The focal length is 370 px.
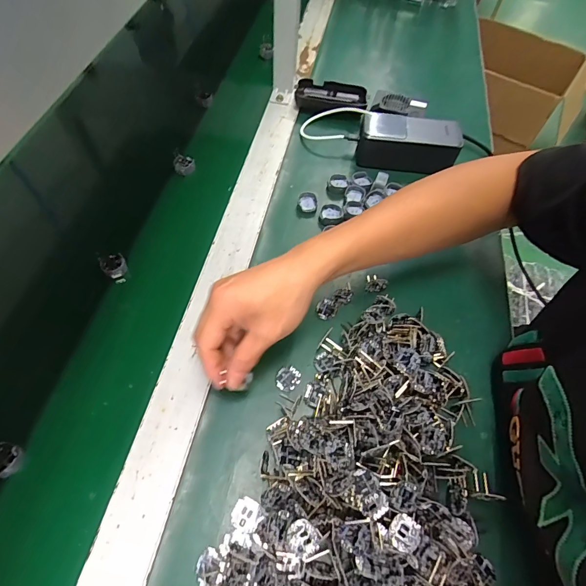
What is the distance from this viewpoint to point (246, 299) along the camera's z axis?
293 mm

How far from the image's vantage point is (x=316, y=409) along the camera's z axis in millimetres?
350

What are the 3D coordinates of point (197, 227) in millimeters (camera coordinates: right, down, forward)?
(-120, -82, 468)

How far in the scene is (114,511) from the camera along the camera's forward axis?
302 mm

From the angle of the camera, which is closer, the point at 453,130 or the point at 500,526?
the point at 500,526

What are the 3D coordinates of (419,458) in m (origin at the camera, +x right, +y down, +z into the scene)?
(0.106, 0.139, 0.313)

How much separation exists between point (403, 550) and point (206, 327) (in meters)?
0.224

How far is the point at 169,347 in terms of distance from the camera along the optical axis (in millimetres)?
380

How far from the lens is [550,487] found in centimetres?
26.8

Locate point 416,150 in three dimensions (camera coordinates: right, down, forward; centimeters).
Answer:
(16.1, -18.6, 48.6)

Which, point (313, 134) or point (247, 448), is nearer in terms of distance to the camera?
point (247, 448)

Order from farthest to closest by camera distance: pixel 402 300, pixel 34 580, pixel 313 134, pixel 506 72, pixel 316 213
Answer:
pixel 506 72, pixel 313 134, pixel 316 213, pixel 402 300, pixel 34 580

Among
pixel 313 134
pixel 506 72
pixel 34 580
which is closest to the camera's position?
pixel 34 580

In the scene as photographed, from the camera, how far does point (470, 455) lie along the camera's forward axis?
0.333 m

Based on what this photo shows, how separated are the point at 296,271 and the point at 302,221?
16.7 cm

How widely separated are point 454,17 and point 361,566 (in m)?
1.004

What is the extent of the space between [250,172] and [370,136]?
0.163 metres

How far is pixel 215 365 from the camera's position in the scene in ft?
1.030

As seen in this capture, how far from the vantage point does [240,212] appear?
47.0cm

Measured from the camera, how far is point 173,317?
406 millimetres

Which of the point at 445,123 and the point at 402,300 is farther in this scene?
the point at 445,123

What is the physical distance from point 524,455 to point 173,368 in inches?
12.09

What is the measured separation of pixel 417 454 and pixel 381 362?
3.29 inches
